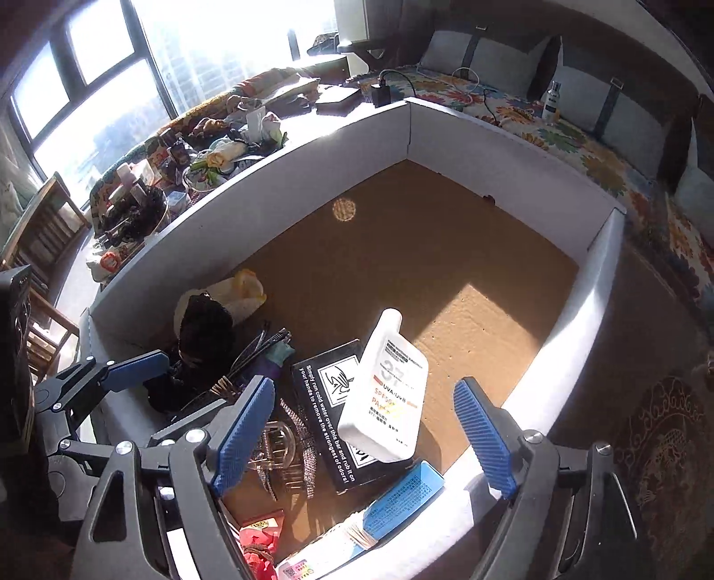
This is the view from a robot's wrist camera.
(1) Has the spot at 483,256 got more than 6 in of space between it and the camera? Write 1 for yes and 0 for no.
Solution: 1
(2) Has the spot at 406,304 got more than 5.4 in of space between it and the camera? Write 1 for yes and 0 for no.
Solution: 1
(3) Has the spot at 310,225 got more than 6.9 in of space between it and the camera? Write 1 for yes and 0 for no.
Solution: 1
